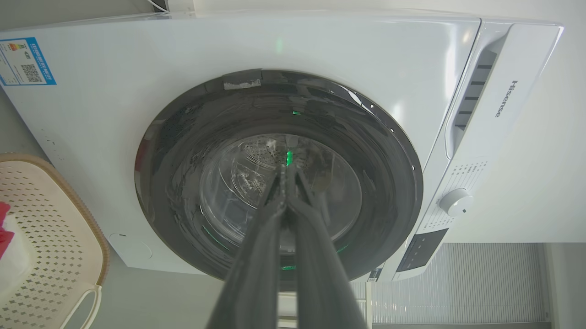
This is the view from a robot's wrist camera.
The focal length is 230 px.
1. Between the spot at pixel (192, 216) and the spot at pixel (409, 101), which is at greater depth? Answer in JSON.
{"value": "spot at pixel (192, 216)"}
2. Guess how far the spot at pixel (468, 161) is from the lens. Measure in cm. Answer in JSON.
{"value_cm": 38.1}
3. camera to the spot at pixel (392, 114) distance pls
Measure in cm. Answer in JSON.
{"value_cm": 31.5}
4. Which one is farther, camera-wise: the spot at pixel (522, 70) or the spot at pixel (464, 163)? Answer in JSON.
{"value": "spot at pixel (464, 163)"}
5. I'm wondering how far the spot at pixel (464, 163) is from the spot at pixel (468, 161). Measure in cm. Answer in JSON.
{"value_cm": 0.7}
